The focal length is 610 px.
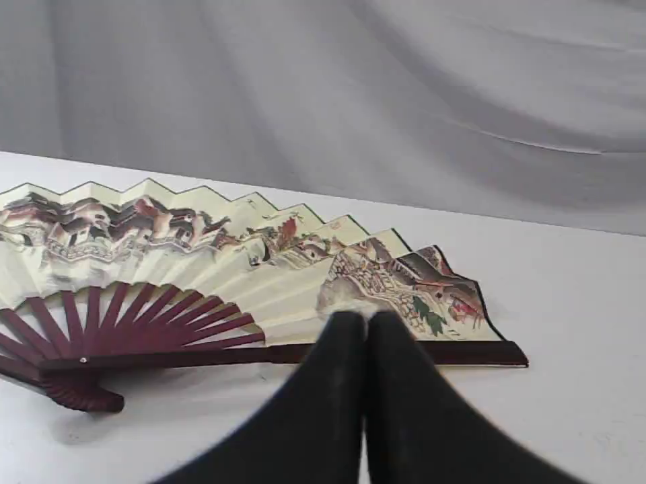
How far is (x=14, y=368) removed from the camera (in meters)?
0.409

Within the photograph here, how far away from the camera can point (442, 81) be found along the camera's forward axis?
131.3 centimetres

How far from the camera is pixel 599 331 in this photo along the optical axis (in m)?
0.494

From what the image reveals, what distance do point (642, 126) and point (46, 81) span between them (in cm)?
131.7

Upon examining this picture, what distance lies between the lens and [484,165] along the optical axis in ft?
4.555

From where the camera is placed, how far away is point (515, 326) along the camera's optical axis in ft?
1.611

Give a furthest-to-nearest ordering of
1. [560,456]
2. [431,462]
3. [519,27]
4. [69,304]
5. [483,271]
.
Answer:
[519,27]
[483,271]
[69,304]
[560,456]
[431,462]

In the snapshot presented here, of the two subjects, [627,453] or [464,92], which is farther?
[464,92]

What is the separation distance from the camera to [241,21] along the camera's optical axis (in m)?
1.298

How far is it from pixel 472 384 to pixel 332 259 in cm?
18.1

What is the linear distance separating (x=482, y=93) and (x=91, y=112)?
88.3 centimetres

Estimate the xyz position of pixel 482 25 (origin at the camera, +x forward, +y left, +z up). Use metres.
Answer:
(1.249, -0.337, 0.456)

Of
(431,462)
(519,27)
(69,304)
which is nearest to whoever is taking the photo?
(431,462)

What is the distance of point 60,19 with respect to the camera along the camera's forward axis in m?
1.329

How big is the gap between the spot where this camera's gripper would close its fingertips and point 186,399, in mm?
299

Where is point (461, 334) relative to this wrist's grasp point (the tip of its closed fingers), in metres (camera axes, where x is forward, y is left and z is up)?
(0.353, -0.099, -0.050)

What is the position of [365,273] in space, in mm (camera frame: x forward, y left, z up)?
(540, -37, -28)

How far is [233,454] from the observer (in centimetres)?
6.8

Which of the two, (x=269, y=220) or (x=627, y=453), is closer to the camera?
(x=627, y=453)

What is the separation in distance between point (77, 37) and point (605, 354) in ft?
4.159

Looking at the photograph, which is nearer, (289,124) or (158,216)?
(158,216)

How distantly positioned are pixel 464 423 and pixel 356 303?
0.426m

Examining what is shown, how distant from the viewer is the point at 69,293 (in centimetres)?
48.1

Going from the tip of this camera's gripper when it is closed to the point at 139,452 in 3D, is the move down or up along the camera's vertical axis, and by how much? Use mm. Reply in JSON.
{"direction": "down", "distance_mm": 94}

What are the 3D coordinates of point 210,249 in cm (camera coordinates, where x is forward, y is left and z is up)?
(54.5, 9.8, -0.6)

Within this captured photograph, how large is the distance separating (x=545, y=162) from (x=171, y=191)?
987 millimetres

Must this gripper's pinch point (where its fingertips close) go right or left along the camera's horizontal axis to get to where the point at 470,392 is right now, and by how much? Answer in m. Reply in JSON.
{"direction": "right", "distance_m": 0.092}
